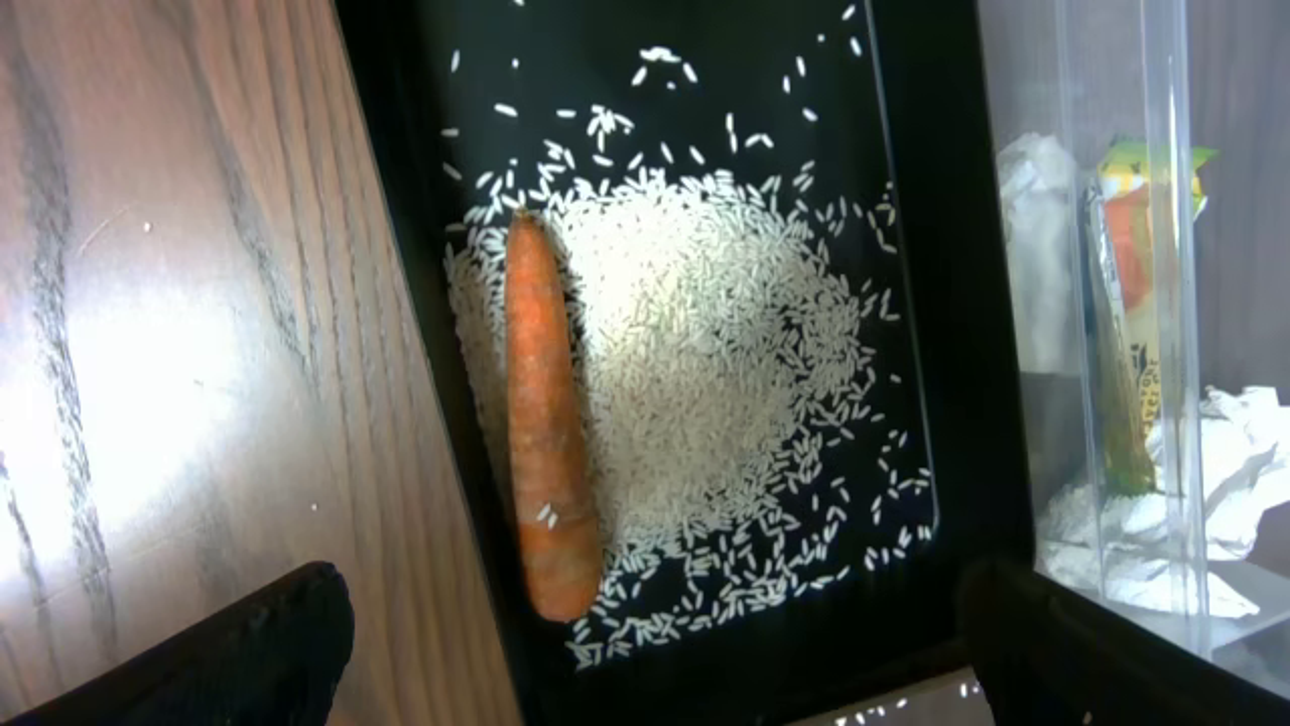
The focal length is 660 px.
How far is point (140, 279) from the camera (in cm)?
19.3
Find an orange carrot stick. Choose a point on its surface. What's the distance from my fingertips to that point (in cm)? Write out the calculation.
Where the fingertips would meet: at (642, 596), depth ≈ 9.5 cm
Orange carrot stick: at (549, 450), depth ≈ 20.3 cm
Forward = object depth - fingertip depth = 20.3 - 9.5 = 10.8 cm
Right of the fingertips ≈ -3.0 cm
Down from the fingertips ≈ -0.7 cm
Straight-line distance = √(forward² + right² + down²) = √(10.8² + (-3.0)² + (-0.7)²) = 11.2 cm
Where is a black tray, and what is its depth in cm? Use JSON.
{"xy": [839, 646], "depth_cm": 26.6}
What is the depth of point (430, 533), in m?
0.222
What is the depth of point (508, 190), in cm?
21.3
